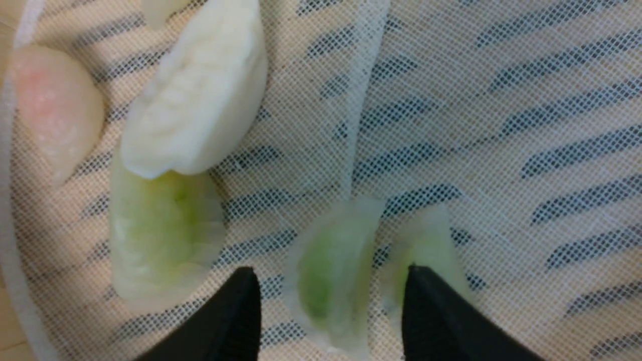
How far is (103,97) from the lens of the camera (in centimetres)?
13.4

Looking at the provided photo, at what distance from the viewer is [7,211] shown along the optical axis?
131 millimetres

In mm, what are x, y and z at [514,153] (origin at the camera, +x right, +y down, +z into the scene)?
(53, -9, 126)

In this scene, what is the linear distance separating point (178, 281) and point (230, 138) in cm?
4.0

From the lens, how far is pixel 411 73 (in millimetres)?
130

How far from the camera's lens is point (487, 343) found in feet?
0.259

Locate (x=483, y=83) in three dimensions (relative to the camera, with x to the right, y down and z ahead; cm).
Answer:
(4.5, -2.9, 12.8)

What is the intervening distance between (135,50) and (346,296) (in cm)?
9.4

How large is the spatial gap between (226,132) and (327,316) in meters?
0.057

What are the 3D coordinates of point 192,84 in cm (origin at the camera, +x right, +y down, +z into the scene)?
(-3.5, -2.7, 12.2)

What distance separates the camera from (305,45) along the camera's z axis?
133 millimetres

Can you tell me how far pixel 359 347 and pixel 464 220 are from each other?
0.045 metres

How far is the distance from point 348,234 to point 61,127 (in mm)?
85

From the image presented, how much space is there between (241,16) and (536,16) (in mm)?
82

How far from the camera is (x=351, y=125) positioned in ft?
0.426

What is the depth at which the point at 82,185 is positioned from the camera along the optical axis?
134mm

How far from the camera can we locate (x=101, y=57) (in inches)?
5.33

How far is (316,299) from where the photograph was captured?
0.413 feet
